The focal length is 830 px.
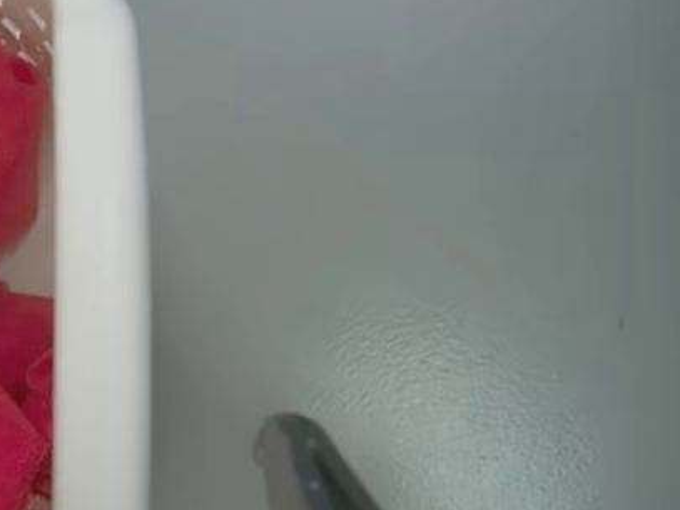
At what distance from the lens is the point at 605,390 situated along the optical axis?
0.25 m

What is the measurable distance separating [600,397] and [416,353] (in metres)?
0.05

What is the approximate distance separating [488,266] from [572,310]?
0.081 feet

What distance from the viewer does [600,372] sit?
0.25 metres

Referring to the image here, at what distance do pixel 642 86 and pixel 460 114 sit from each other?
0.05 metres

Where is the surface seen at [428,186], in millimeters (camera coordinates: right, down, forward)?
(23, -18, 254)

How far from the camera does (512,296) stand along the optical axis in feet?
0.83

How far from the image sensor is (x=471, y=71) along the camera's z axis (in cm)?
25.9

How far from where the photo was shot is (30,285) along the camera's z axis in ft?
0.76

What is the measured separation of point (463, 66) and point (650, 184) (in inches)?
2.31

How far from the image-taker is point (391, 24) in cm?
25.8

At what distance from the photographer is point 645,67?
0.860 ft

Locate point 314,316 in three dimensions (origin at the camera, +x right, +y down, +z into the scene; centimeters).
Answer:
(-0.7, 1.8, 24.4)

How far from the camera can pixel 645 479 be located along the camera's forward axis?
25.0 centimetres

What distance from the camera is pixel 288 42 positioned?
254 millimetres

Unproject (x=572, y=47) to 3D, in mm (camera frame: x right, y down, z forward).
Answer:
(59, -55, 262)
